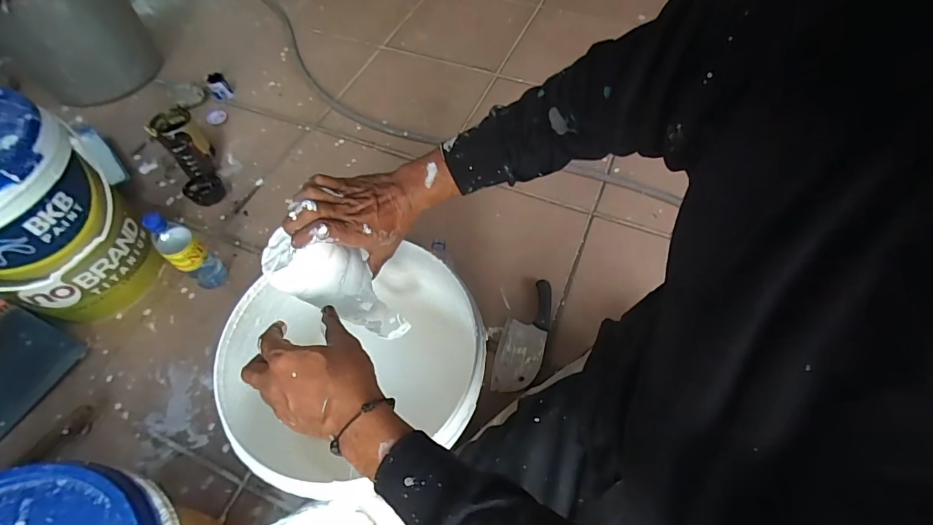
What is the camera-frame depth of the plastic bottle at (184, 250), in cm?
86.9
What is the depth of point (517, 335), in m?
0.855
